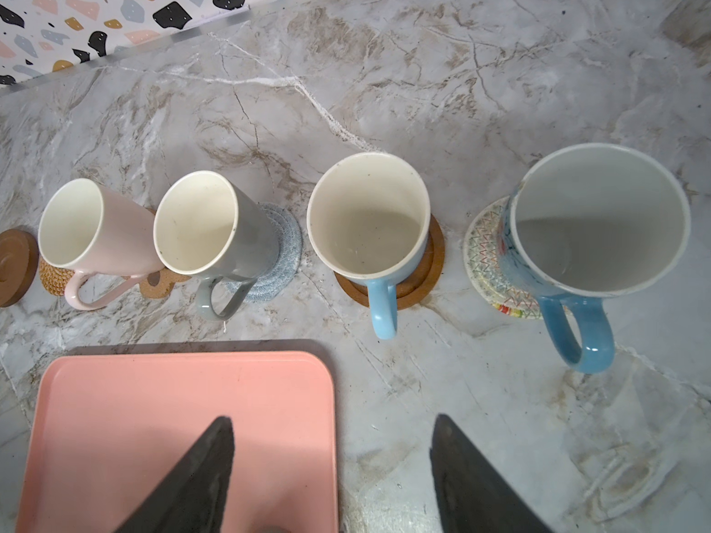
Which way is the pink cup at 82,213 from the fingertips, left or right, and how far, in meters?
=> Left: 0.251 meters
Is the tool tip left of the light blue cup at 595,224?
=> Yes
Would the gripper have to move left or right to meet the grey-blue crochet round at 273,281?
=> Left
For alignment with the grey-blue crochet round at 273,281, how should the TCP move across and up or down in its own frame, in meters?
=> Left: 0.059 meters / down: 0.082 meters
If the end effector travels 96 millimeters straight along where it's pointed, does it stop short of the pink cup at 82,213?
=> Yes
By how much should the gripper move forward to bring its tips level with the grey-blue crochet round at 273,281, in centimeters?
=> 22.1 centimeters
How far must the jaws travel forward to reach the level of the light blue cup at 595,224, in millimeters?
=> 140 millimeters
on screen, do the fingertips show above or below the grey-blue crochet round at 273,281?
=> Below
